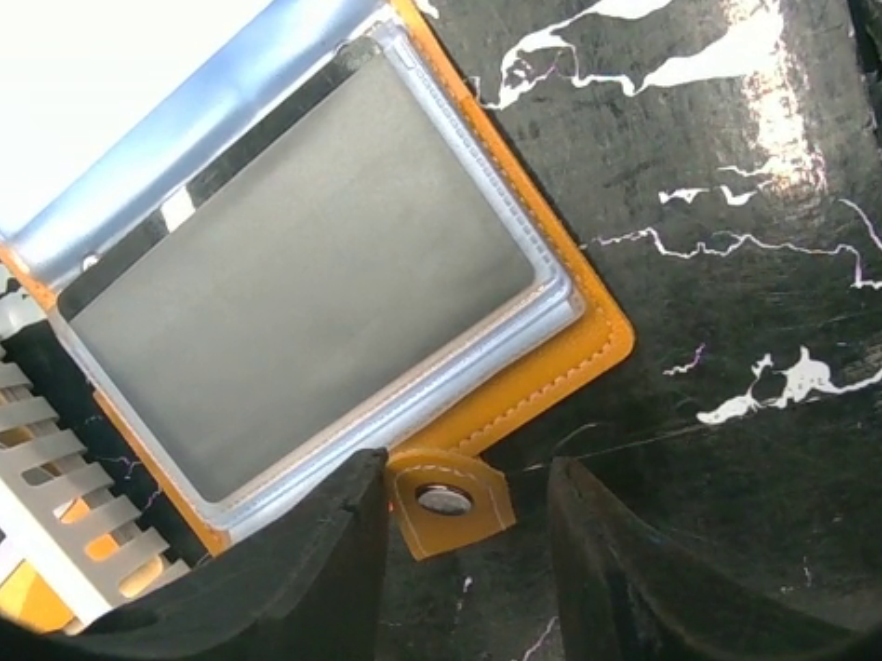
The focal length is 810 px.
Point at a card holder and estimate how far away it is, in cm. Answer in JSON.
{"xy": [181, 99], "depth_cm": 15.6}
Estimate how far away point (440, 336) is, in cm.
15.4
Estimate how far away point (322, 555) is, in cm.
9.4
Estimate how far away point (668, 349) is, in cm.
16.0
